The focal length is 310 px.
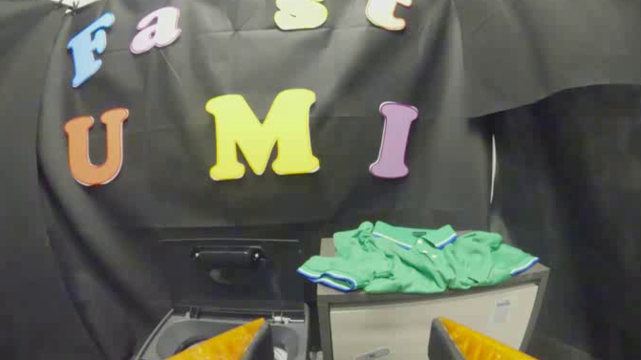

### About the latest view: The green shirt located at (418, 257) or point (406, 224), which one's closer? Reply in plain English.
Between point (406, 224) and the green shirt located at (418, 257), the one more in the foreground is the green shirt located at (418, 257).

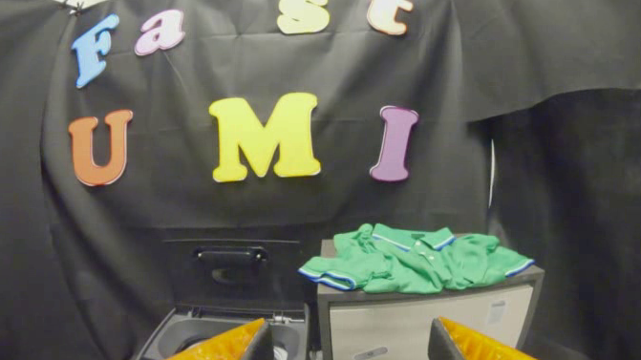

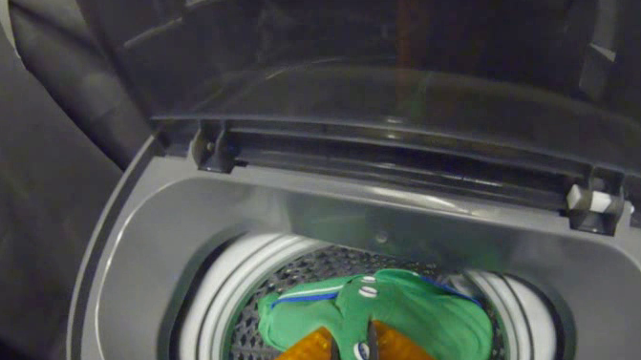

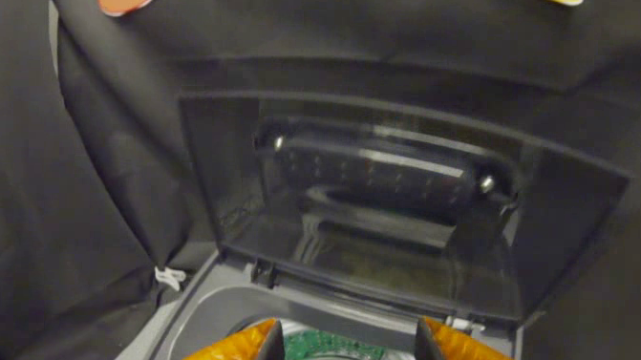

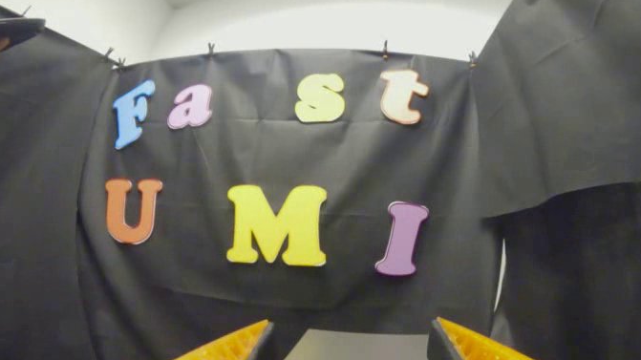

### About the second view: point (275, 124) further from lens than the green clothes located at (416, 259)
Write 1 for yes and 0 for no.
1

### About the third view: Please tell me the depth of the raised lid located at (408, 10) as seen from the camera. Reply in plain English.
The raised lid located at (408, 10) is at a depth of 4.1 in.

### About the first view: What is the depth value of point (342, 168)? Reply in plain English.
Judging by eye, point (342, 168) is 40.3 in from the camera.

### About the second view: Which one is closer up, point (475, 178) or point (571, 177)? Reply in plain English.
Comparing point (475, 178) with point (571, 177), the nearer to the camera is point (571, 177).

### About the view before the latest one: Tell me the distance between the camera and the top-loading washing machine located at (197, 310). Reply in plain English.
Judging by eye, the top-loading washing machine located at (197, 310) is 11.9 in from the camera.

